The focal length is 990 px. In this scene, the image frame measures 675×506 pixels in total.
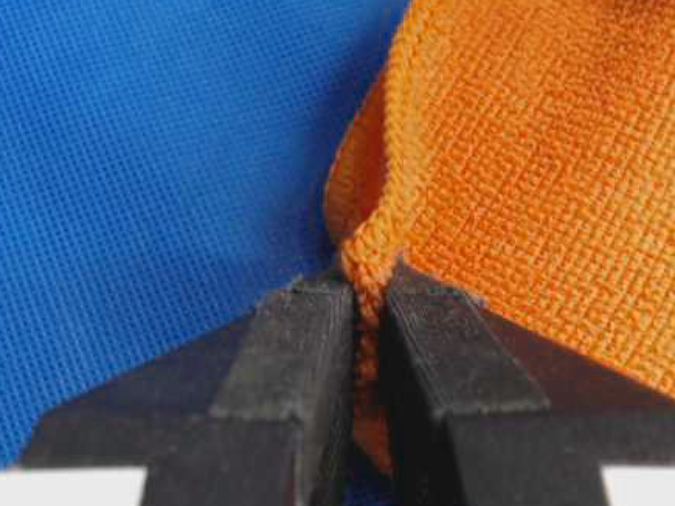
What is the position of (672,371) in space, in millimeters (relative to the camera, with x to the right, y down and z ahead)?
(55, 20, 163)

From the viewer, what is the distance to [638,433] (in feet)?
0.25

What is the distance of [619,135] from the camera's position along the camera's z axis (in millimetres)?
174

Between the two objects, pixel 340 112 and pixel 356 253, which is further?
pixel 340 112

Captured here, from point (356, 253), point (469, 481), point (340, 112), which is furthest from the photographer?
point (340, 112)

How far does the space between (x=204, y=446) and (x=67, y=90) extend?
0.384ft

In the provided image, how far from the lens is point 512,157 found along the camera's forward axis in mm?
175

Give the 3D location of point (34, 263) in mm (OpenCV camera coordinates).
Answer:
(-51, 2, 165)

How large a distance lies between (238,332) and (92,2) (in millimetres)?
102

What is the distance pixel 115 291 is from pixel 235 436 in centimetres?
9.0

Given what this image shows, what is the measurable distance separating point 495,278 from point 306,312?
0.196 ft

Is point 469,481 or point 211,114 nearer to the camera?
point 469,481

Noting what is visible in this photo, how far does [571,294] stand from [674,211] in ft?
0.08

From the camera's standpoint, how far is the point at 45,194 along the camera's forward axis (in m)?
0.17

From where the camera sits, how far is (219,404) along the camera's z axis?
8.5cm

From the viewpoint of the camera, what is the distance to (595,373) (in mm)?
93

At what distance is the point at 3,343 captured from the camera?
6.29 inches

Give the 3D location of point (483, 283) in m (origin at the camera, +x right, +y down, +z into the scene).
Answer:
(0.025, 0.005, 0.168)

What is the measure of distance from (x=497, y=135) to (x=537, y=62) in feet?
0.06

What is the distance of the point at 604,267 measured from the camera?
167mm

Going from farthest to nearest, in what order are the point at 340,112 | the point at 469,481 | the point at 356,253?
the point at 340,112 → the point at 356,253 → the point at 469,481

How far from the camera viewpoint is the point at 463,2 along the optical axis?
183mm

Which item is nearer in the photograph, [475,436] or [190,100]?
[475,436]
